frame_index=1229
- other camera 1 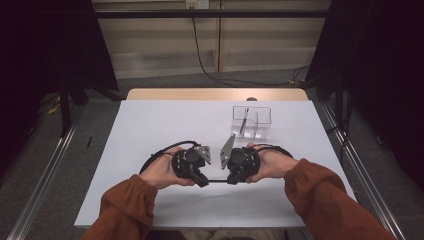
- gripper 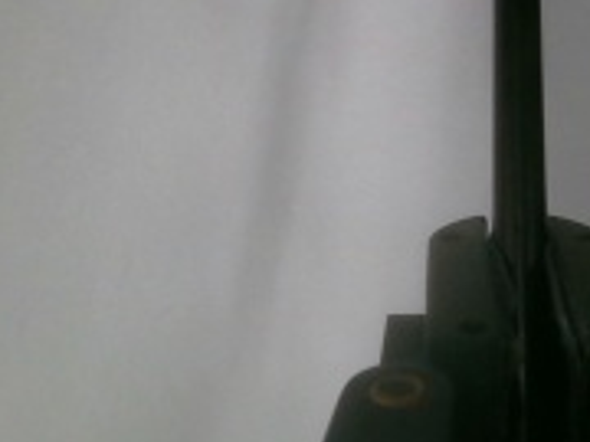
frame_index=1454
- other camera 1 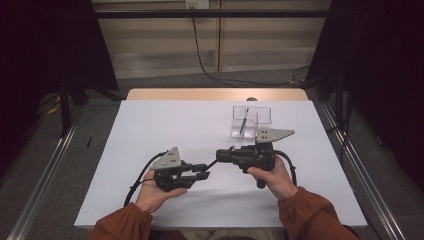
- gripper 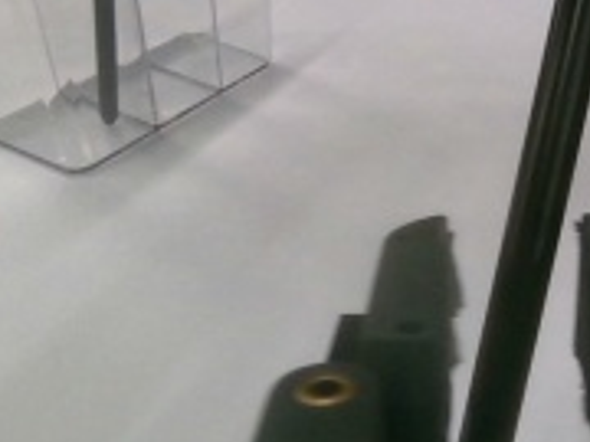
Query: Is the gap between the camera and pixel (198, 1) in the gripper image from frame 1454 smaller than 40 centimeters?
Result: Yep.
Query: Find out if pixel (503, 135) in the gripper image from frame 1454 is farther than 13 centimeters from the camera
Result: Yep.
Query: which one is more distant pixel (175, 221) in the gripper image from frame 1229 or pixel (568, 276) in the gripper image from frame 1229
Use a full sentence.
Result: Between pixel (175, 221) in the gripper image from frame 1229 and pixel (568, 276) in the gripper image from frame 1229, the object deeper in the scene is pixel (175, 221) in the gripper image from frame 1229.
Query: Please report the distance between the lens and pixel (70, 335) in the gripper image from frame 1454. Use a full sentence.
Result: The depth of pixel (70, 335) in the gripper image from frame 1454 is 23.1 centimeters.
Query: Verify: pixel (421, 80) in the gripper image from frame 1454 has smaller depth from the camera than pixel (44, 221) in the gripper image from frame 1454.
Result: Nope.
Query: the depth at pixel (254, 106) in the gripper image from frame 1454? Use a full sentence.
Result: The camera sees pixel (254, 106) in the gripper image from frame 1454 at a depth of 34.0 centimeters.
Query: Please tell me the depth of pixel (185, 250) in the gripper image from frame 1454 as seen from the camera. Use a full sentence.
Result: In camera coordinates, pixel (185, 250) in the gripper image from frame 1454 has a depth of 26.1 centimeters.
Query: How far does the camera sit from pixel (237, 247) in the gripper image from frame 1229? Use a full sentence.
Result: The camera sees pixel (237, 247) in the gripper image from frame 1229 at a depth of 16.6 centimeters.
